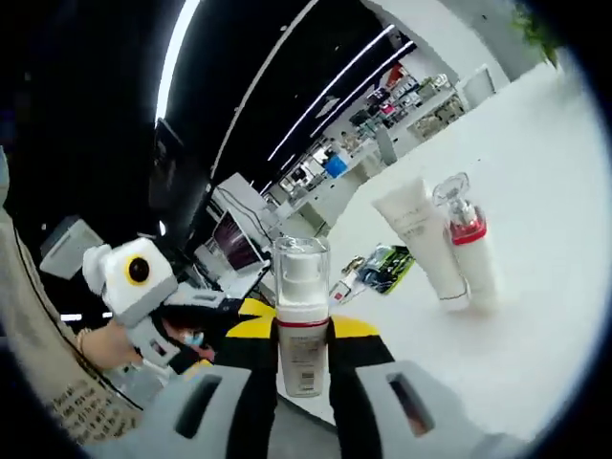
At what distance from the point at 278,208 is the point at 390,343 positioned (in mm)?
3873

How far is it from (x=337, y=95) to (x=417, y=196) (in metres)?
5.844

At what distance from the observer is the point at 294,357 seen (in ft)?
0.344

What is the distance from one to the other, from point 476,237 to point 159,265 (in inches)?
11.02

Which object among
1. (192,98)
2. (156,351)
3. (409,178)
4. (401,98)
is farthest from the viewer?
(401,98)

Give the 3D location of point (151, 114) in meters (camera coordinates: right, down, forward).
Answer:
(-1.629, -1.236, 1.420)

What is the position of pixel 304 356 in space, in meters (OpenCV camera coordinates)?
(0.001, 0.077, 0.104)

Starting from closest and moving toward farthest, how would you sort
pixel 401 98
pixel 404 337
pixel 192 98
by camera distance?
pixel 404 337 → pixel 192 98 → pixel 401 98

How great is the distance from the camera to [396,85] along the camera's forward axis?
3.857 m

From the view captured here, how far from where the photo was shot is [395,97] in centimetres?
389.1

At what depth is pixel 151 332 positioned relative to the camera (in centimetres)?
11.3

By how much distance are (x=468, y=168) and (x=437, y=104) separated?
1.995 meters

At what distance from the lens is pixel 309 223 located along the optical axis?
4.098 meters

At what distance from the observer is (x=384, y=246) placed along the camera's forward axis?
1.547 feet

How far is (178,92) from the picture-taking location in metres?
1.636

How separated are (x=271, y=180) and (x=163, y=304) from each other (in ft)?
19.492

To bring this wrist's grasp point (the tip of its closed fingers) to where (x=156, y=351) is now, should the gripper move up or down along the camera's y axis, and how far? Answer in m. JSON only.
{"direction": "down", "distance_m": 0.037}

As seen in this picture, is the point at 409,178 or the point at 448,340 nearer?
the point at 448,340

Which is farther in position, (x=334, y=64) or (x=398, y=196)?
(x=334, y=64)

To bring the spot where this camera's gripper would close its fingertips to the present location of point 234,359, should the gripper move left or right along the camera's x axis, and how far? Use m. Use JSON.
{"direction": "left", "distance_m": 0.038}

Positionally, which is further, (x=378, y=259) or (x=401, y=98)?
(x=401, y=98)

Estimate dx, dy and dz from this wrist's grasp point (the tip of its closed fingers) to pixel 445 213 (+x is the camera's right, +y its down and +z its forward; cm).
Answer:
(11.5, -6.9, 2.0)

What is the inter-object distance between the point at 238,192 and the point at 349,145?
317.3cm

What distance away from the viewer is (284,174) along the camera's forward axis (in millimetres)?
5776

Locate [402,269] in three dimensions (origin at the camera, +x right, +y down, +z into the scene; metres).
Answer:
(0.192, 0.077, 0.354)

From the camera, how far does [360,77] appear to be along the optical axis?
416.4 cm

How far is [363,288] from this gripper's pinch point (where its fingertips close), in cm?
31.1
